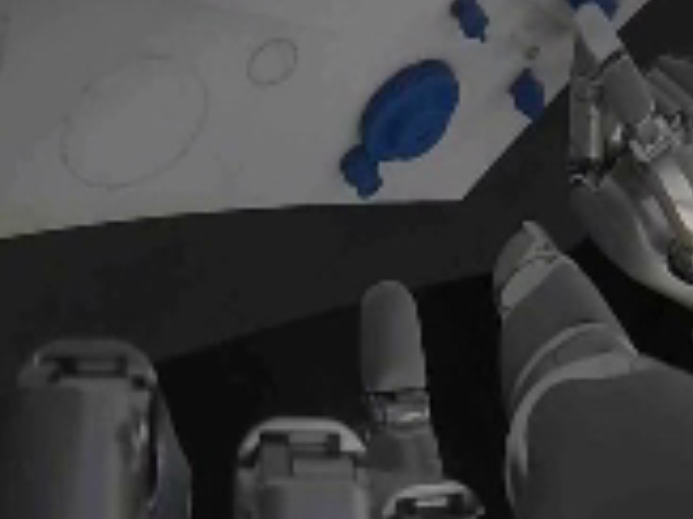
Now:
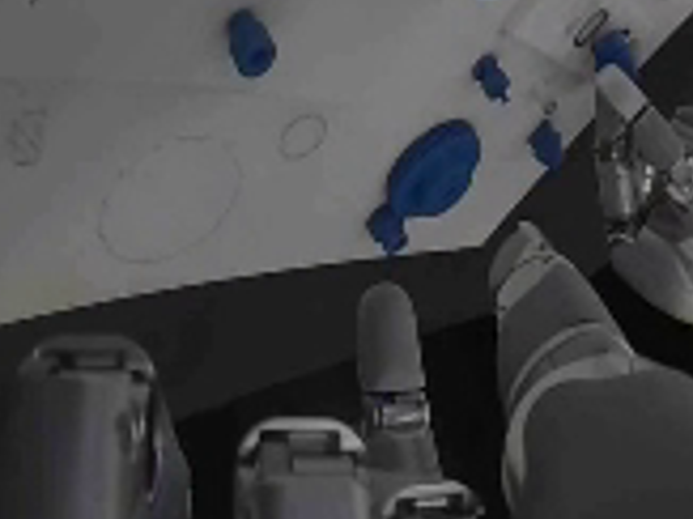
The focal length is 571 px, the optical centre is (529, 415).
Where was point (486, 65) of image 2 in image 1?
[465, 3]
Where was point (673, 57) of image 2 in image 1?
[660, 16]
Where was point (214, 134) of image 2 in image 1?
[181, 53]
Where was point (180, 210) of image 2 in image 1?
[146, 134]
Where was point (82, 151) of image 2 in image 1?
[45, 62]
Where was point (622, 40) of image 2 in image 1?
out of view
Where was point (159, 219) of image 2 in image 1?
[124, 142]
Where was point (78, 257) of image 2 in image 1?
[40, 178]
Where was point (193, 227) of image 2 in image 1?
[159, 153]
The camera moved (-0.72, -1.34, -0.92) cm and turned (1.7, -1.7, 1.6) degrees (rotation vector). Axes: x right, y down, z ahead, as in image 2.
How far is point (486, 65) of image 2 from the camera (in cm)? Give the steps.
In image 1: (465, 3)
Lens distortion: too large to triangulate
Depth ≈ 26.9 cm
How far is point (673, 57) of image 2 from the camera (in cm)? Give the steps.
In image 1: (660, 16)
Lens distortion: too large to triangulate
Depth ≈ 41.1 cm
